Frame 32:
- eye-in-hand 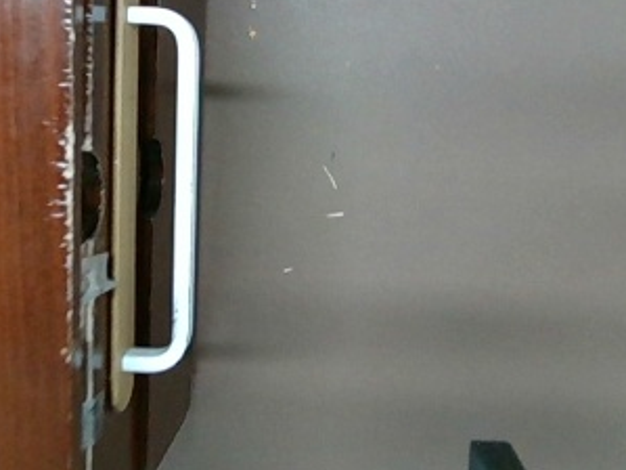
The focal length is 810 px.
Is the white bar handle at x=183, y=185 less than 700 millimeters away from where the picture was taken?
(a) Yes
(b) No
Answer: (a)
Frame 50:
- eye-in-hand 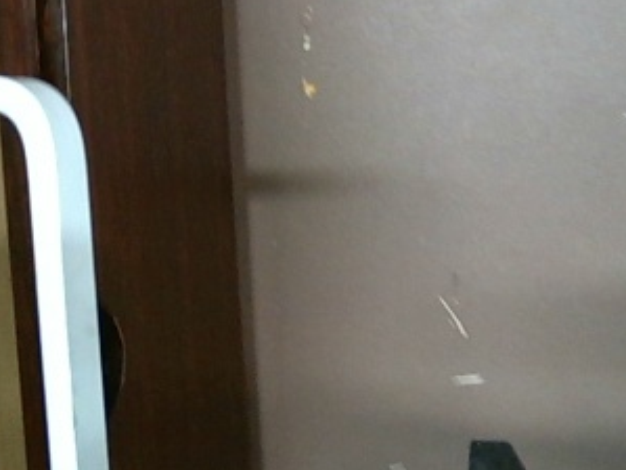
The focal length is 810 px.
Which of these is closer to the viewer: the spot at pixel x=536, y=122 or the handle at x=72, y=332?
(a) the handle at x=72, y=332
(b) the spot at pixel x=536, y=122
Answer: (a)
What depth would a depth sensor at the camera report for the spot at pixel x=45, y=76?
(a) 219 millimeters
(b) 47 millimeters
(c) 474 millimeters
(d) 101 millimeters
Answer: (a)
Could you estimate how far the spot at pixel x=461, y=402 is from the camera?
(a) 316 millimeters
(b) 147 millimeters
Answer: (a)
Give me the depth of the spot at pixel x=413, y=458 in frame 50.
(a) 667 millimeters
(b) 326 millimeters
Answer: (b)
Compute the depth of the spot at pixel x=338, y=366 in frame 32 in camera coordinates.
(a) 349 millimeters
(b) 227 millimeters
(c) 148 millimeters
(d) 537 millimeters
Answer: (d)
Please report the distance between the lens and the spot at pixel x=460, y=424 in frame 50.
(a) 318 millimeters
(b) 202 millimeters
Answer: (a)
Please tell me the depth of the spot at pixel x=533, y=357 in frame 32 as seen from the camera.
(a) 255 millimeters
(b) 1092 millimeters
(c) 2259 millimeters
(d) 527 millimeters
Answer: (d)
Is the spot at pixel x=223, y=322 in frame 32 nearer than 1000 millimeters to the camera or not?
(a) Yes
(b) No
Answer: (a)
